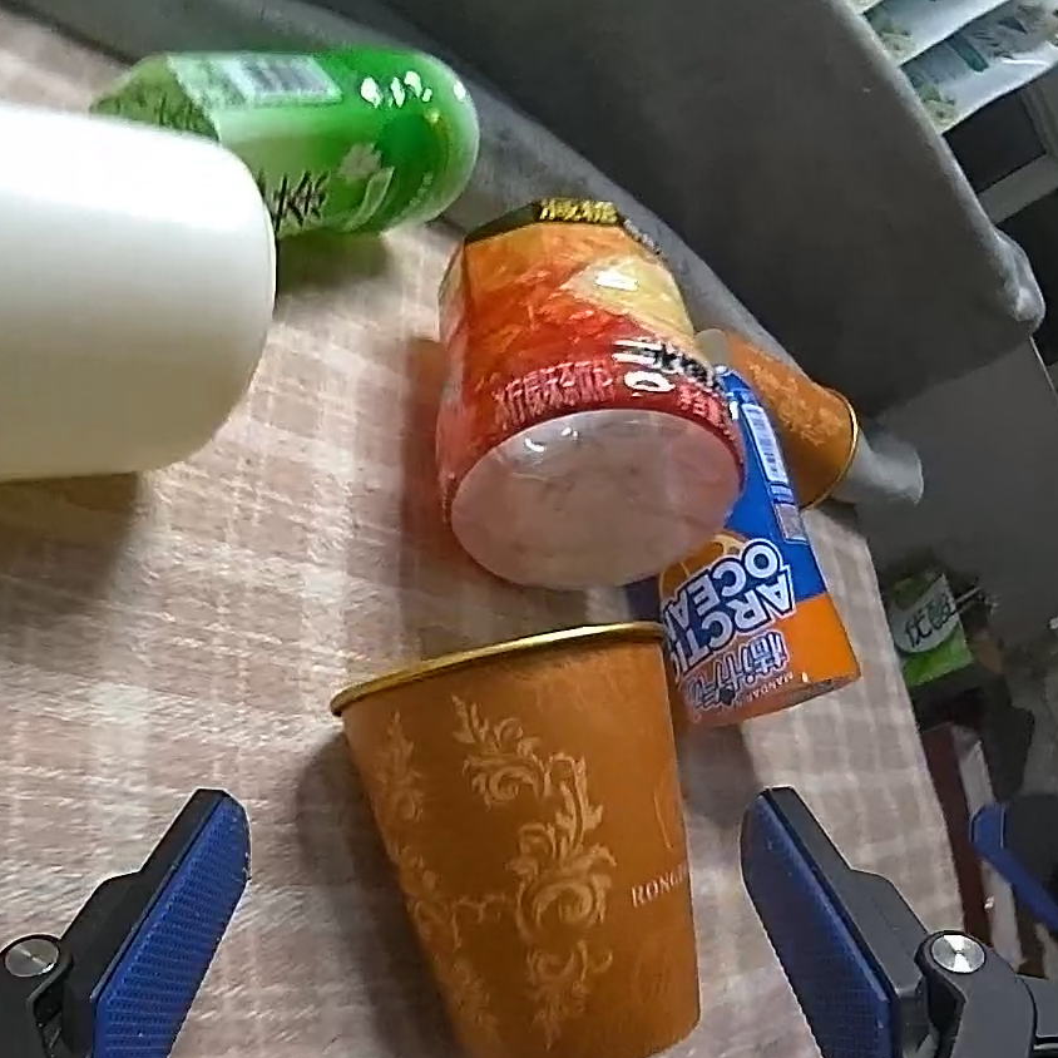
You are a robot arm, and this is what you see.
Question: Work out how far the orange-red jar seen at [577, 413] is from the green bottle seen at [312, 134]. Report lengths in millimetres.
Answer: Somewhere around 101mm.

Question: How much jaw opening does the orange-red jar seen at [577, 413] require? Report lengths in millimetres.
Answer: 75mm wide.

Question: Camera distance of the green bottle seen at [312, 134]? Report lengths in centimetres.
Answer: The camera is 16.9cm from the green bottle seen at [312, 134].

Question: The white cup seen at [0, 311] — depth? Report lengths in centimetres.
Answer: 9.1cm, roughly.

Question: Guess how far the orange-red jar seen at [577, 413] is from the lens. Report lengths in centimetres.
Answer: About 17.3cm from the camera.

